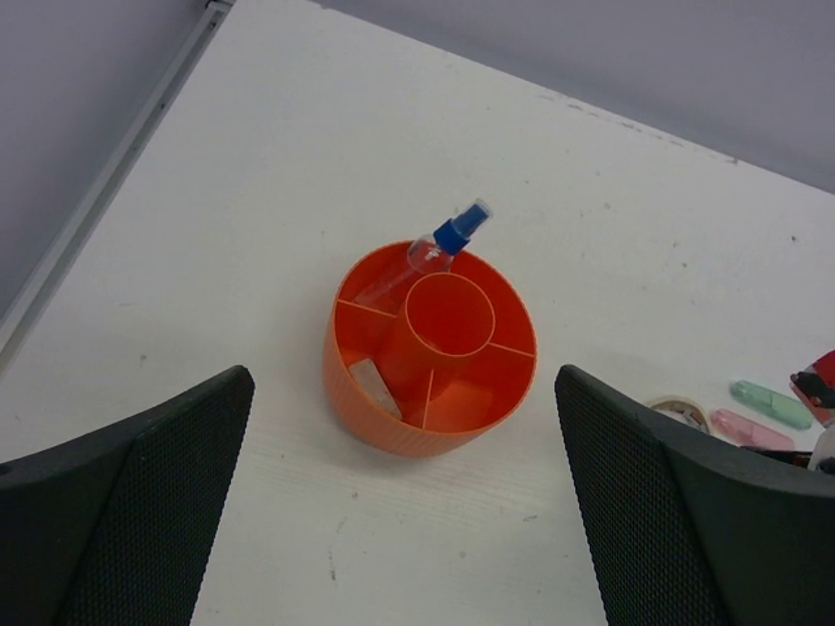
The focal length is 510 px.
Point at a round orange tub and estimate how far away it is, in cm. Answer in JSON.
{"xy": [485, 381], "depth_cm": 39.6}
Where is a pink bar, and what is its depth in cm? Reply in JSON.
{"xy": [749, 433], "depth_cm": 48.0}
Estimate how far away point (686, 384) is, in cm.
49.9
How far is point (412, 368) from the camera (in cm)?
34.2
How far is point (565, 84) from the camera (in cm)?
65.5
